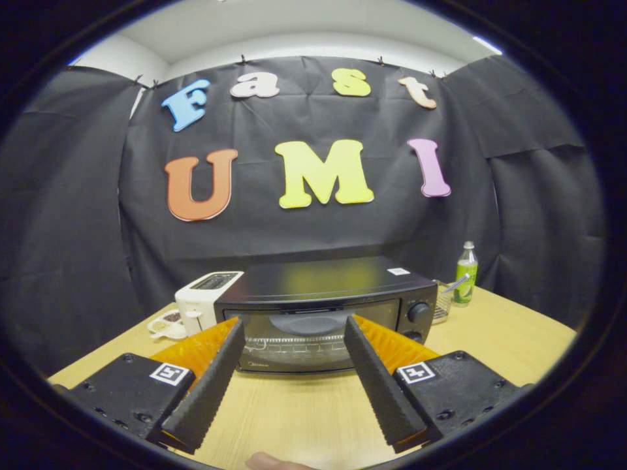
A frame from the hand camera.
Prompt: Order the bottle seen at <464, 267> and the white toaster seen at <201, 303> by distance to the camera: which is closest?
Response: Looks like the white toaster.

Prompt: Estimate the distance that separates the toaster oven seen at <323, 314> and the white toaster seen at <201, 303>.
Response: Around 0.229 metres, point to point.

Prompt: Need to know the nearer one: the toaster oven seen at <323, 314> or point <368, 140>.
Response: The toaster oven seen at <323, 314> is closest.

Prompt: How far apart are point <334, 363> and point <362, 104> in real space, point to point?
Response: About 1.072 metres, straight-line.

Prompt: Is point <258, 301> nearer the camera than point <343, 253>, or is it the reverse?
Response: Going with point <258, 301>.

